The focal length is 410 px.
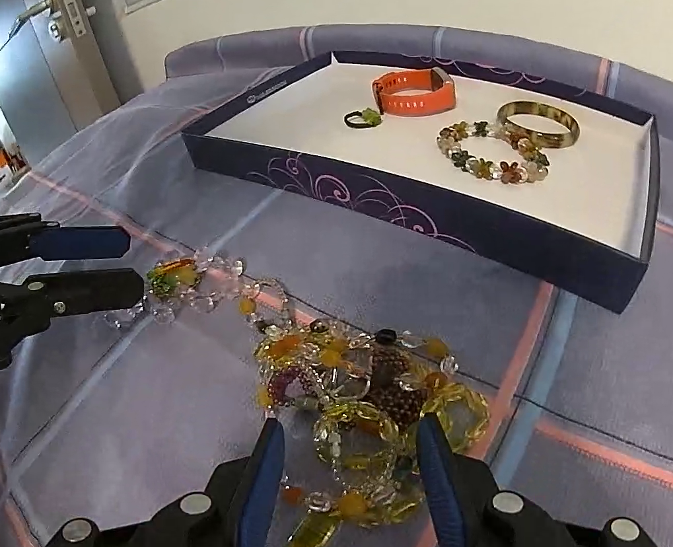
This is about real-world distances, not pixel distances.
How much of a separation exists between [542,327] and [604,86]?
278 mm

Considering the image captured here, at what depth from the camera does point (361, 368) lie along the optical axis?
0.440 ft

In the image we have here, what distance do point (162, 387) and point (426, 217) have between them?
140 millimetres

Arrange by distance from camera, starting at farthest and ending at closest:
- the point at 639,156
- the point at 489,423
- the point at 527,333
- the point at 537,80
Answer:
the point at 537,80, the point at 639,156, the point at 527,333, the point at 489,423

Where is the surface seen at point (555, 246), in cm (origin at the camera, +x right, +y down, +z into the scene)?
(8.8, -1.3, 14.6)

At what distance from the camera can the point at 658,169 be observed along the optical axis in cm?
16.5

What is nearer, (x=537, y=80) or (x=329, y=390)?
(x=329, y=390)

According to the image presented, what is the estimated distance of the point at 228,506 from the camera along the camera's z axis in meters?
0.07

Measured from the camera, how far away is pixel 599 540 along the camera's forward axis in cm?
5.6

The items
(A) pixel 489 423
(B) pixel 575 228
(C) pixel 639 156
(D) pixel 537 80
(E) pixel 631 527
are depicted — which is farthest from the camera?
(D) pixel 537 80

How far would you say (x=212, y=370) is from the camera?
15.8 centimetres

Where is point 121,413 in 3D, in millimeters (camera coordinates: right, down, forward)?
(-93, 57, 149)

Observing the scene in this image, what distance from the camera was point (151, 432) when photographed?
0.14m

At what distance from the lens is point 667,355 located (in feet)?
0.41

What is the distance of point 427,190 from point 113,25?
841mm

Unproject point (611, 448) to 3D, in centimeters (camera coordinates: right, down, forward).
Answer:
(9.5, 5.7, 10.5)

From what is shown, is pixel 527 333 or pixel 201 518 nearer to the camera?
pixel 201 518

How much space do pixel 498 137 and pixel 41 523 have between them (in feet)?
1.10

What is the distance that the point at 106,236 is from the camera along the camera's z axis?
0.656ft

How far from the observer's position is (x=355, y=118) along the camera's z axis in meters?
0.29

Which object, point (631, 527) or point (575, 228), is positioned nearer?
point (631, 527)

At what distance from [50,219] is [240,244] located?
22.1 centimetres

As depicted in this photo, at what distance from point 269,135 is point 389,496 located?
0.881ft
